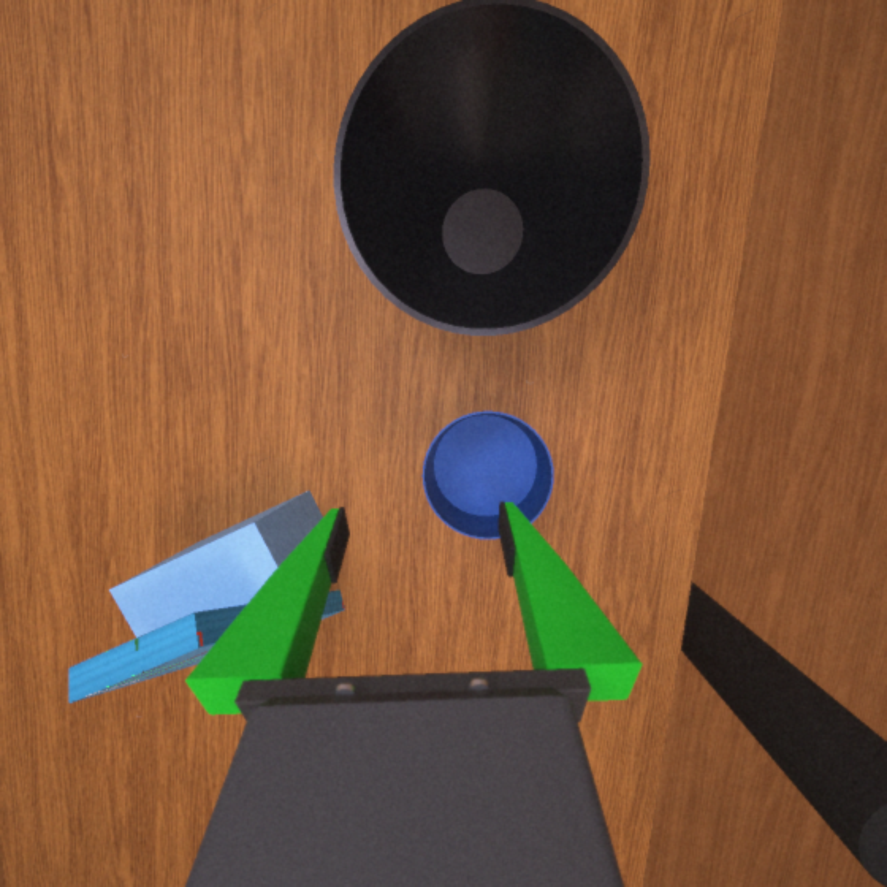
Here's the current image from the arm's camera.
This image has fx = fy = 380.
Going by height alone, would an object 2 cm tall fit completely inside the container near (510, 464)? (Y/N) Y.
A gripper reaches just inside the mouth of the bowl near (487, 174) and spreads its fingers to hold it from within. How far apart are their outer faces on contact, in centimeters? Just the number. 16
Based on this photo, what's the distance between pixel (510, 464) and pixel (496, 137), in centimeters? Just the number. 22
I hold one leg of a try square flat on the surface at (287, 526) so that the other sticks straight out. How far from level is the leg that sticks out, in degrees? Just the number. 0
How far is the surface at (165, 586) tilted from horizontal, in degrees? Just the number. 0
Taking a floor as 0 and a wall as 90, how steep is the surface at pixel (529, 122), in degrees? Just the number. 53
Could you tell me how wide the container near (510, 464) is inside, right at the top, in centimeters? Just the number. 8
